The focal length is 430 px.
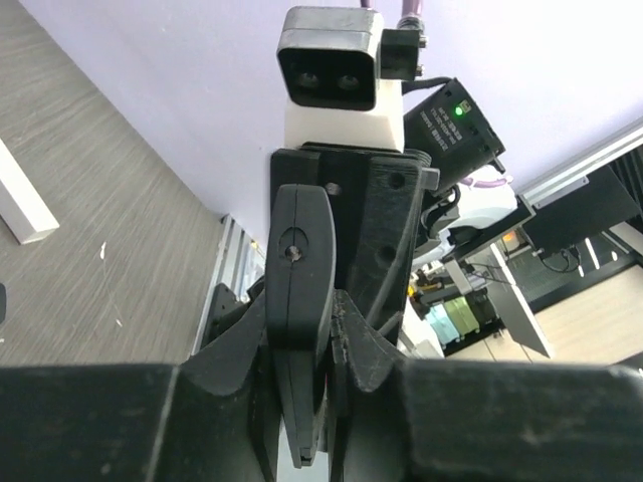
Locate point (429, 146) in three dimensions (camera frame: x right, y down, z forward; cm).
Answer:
(6.5, -5.7, 26.4)

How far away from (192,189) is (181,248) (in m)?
0.195

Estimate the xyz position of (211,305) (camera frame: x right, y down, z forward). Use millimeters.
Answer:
(-155, 91, 605)

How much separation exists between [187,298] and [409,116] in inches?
16.05

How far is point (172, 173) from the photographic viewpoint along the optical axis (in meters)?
0.719

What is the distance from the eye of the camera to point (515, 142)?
797mm

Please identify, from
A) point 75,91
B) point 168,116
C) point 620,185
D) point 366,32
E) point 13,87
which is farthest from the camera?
point 620,185

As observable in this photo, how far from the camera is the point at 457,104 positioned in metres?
0.258

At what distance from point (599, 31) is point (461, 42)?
22.8cm

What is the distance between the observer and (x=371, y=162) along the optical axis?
0.635ft

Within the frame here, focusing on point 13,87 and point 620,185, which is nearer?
point 13,87

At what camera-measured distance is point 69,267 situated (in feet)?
1.381

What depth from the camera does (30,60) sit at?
1.785 feet

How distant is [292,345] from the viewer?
0.284 feet

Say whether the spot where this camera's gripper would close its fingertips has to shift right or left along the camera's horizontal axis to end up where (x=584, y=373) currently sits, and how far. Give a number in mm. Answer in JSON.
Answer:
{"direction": "right", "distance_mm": 28}

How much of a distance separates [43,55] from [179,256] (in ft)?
1.079

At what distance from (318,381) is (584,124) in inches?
34.44

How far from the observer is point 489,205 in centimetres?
45.9

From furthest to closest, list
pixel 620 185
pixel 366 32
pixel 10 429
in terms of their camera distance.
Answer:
pixel 620 185, pixel 366 32, pixel 10 429

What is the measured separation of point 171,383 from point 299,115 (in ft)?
0.619

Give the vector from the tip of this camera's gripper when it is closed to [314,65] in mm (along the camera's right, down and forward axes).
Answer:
(5, -92, 33)

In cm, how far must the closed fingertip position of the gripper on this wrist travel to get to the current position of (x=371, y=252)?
5.0

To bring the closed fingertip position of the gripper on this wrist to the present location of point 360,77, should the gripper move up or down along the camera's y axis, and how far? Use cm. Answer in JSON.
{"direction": "up", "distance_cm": 8.8}

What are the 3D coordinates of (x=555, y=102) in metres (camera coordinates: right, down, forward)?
(0.410, -0.243, 0.769)

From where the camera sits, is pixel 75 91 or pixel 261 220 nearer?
pixel 75 91

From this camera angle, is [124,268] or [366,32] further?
[124,268]

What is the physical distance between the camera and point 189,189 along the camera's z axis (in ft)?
2.440
